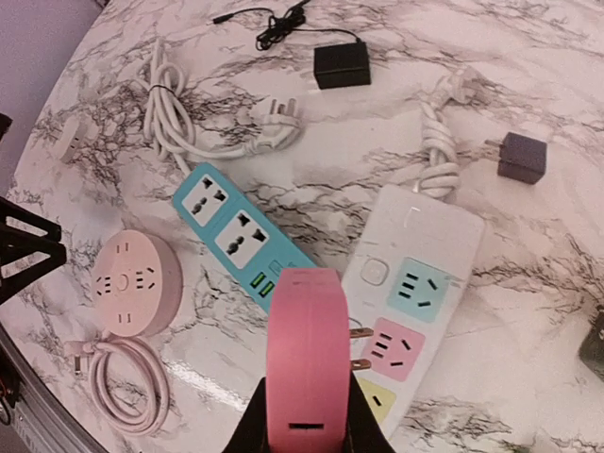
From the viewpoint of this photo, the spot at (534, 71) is 22.6 centimeters away.
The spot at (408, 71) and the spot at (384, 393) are 26.5 centimeters apart.
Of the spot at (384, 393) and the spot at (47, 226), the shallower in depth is the spot at (384, 393).
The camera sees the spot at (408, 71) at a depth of 26.5 centimeters.
